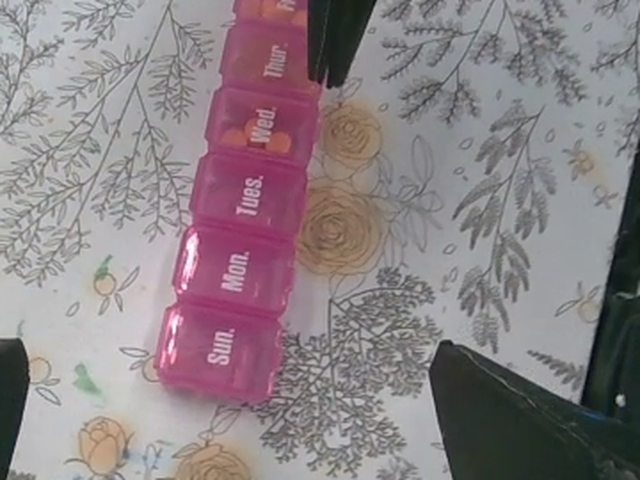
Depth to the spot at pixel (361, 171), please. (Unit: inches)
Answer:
11.2 in, roughly.
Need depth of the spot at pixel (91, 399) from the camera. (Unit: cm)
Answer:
I'd say 23.3 cm.
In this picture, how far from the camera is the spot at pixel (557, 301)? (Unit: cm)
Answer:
27.8 cm.
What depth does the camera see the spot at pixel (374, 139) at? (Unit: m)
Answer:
I'd estimate 0.289 m.
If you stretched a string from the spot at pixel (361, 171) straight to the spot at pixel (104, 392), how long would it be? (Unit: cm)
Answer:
approx 13.1 cm
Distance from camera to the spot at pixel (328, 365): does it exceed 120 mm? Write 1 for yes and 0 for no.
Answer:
1
